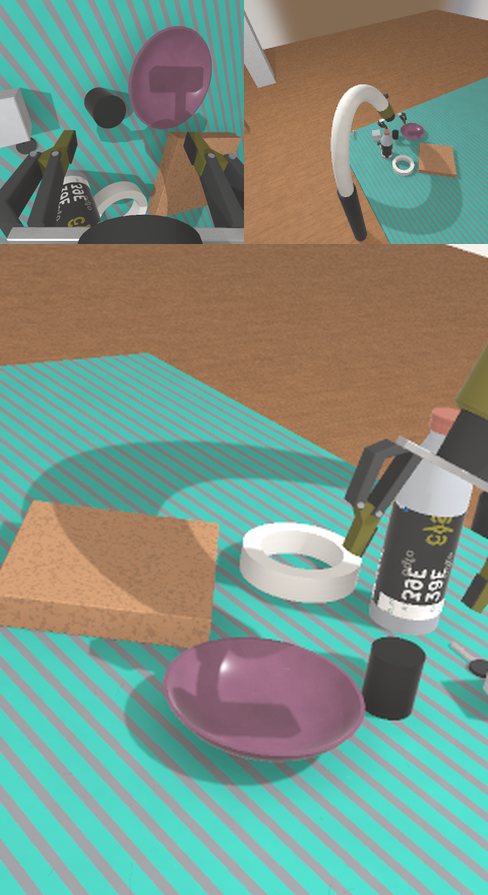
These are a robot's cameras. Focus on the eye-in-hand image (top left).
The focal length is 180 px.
Depth reading at the bottle at (76, 203)?
A. 128 mm B. 80 mm C. 50 mm D. 205 mm
D.
Estimate the distance from the camera to the key at (27, 147).
A. 223 mm B. 451 mm C. 916 mm
A.
what is distance of the bowl at (170, 77) to the camera
A. 269 mm B. 399 mm
A.
The cylinder at (105, 107) and the box at (183, 176): which one is nearer to the camera?
A. the box B. the cylinder
B.
